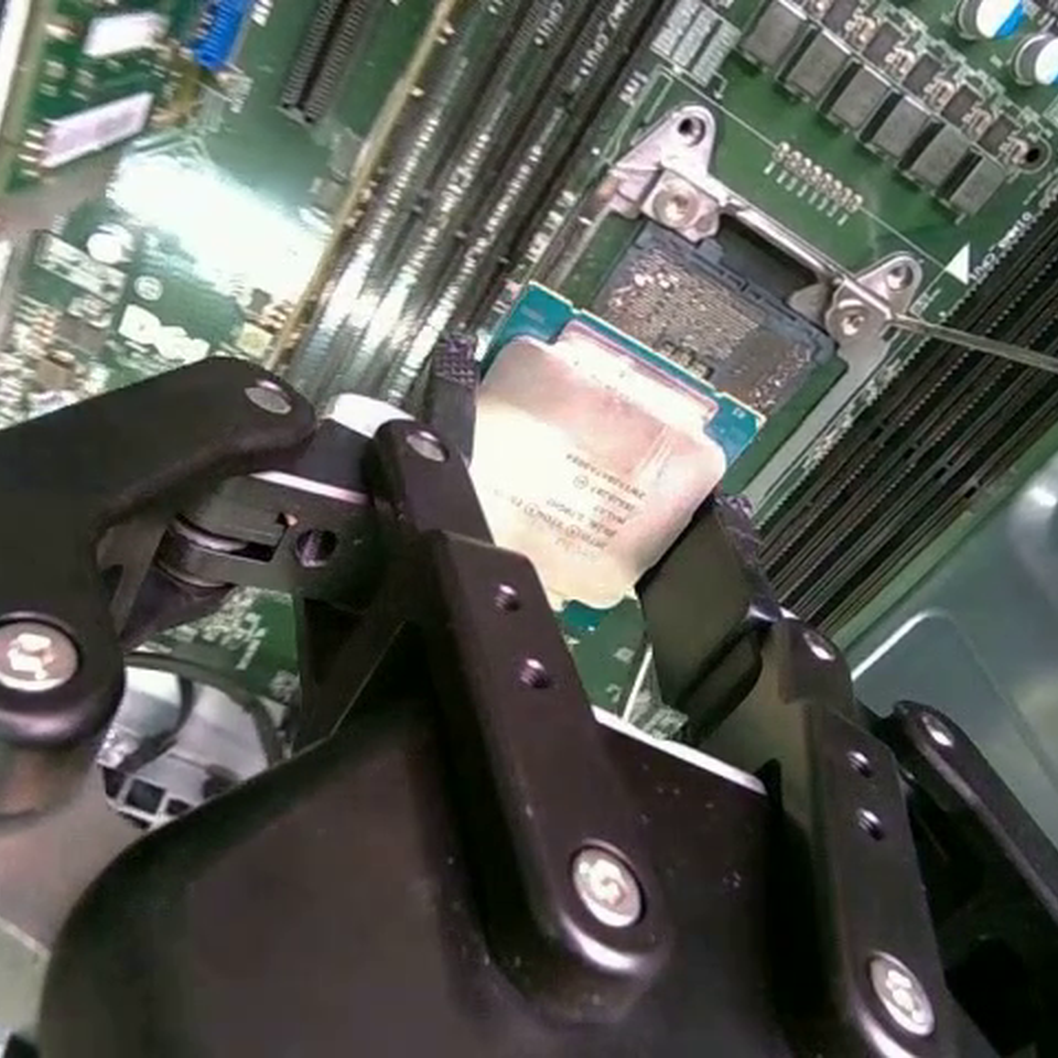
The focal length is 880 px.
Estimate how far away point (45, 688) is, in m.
0.060
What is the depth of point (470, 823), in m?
0.067
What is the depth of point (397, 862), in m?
0.063
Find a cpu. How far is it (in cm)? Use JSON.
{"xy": [598, 474], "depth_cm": 14.5}
